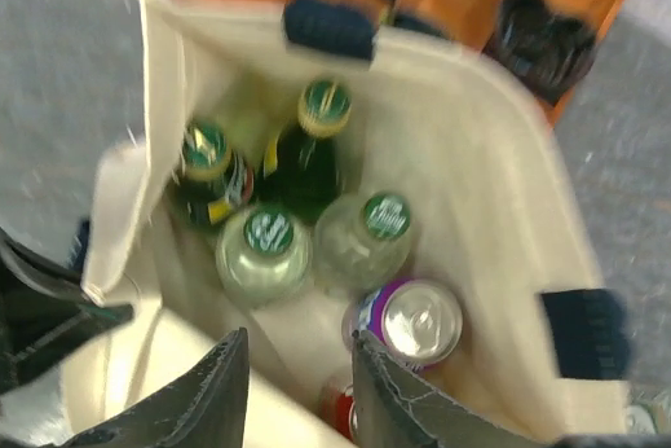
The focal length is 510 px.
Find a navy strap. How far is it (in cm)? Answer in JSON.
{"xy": [586, 317], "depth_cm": 21.4}
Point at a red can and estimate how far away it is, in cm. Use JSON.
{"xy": [339, 418], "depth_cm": 32.8}
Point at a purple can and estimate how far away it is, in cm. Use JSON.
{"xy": [414, 315], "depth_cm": 32.8}
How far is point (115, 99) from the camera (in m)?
0.44
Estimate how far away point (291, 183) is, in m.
0.33
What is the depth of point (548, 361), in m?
0.24
